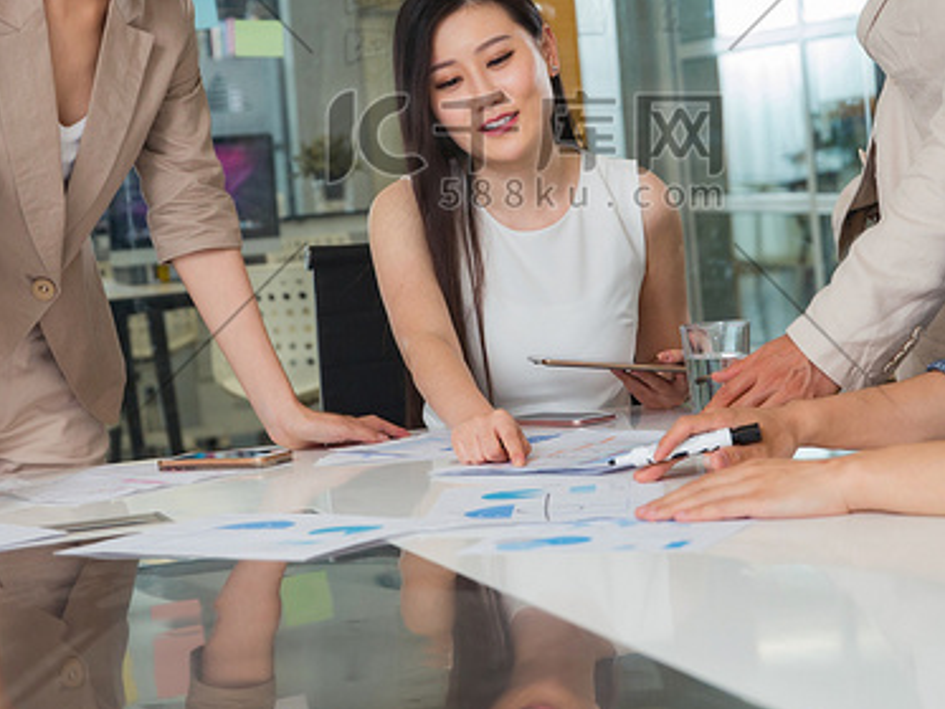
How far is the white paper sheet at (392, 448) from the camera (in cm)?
176.9
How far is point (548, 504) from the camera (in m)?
1.380
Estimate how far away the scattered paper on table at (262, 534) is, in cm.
130.7
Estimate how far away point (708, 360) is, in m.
1.697
